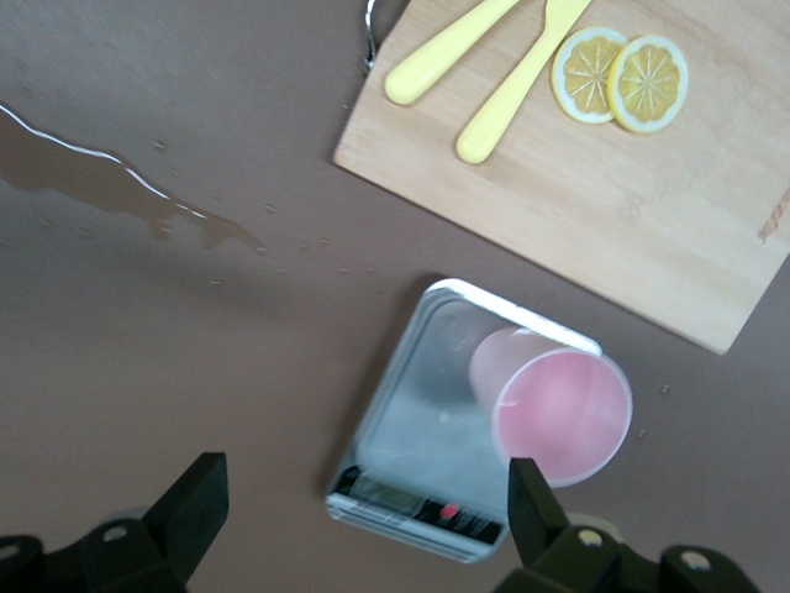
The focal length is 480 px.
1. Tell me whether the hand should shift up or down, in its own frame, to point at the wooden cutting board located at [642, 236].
Move up.
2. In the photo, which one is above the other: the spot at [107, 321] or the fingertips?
The spot at [107, 321] appears above the fingertips in the photo.
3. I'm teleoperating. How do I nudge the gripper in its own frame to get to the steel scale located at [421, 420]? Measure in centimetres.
The gripper should go 2.6 cm to the right, 3.5 cm down and 16.7 cm forward.
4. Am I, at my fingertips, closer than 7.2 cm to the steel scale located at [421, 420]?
No.
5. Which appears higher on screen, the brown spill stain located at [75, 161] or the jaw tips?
In the image, the brown spill stain located at [75, 161] appears higher than the jaw tips.
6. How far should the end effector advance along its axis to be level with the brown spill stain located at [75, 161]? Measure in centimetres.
15.8 cm more.
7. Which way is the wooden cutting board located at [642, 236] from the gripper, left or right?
Right, as far as I can tell.
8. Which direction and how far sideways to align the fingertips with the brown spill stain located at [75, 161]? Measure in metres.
Around 0.201 m to the left.
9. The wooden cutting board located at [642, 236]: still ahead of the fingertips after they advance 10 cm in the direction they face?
Yes.
